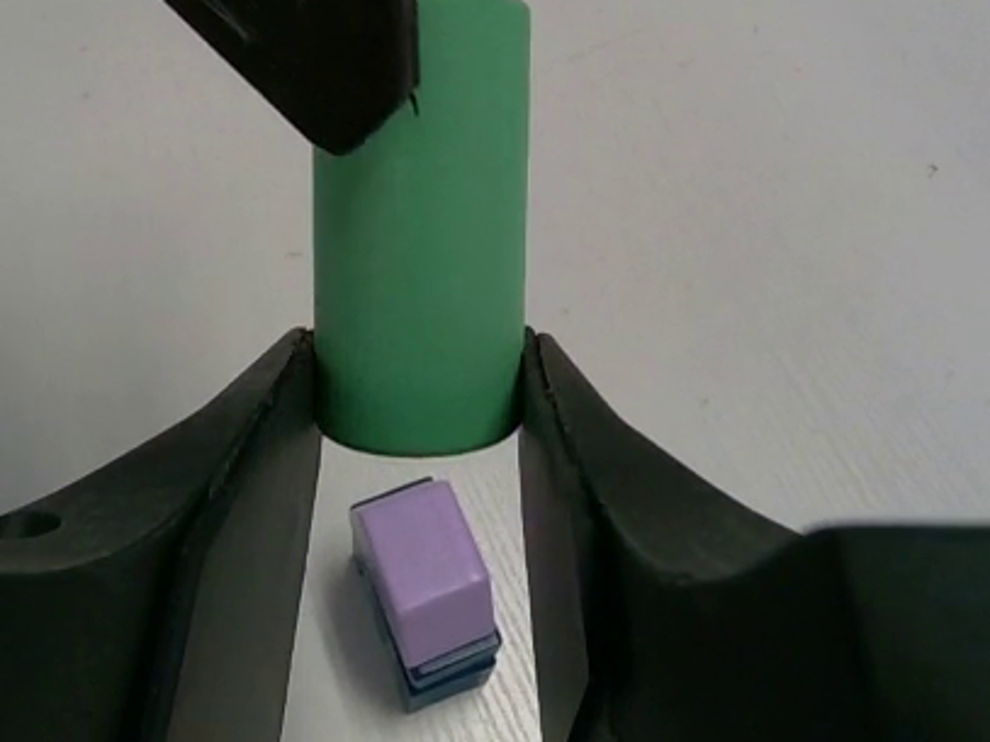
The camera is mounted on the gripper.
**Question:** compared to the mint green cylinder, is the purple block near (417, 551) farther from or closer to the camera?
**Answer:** farther

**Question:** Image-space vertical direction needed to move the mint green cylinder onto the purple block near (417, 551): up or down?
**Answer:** down

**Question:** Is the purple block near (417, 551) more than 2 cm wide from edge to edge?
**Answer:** yep

